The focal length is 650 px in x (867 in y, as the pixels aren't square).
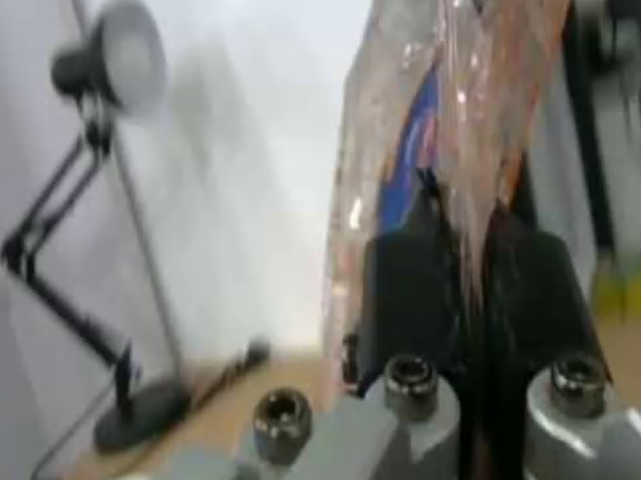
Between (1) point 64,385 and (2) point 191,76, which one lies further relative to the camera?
(1) point 64,385

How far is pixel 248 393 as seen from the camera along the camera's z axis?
99.9 cm

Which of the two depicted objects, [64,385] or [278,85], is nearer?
[278,85]

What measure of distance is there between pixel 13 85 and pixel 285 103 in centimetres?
55.5

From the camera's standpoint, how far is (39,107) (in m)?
1.18

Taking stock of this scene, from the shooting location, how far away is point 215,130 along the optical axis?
101.4 cm

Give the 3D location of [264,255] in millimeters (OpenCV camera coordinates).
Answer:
(-83, 18, 1013)

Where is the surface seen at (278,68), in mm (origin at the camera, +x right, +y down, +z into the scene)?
(-56, -184, 928)

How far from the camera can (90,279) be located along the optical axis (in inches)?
47.36

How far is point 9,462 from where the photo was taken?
134.8 cm

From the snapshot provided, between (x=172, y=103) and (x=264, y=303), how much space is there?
27.6 cm

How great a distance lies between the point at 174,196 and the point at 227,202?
110 mm

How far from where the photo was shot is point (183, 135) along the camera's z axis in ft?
3.44

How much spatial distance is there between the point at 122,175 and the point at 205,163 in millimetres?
184

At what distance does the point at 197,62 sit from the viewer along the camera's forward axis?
3.290ft

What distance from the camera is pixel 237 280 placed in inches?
41.49

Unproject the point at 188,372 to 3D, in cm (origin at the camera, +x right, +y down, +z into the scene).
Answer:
(-22.0, 16.9, 114.1)

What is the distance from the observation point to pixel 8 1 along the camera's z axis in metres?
1.16

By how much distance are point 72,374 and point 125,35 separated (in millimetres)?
618

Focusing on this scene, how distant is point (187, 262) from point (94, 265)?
0.642ft
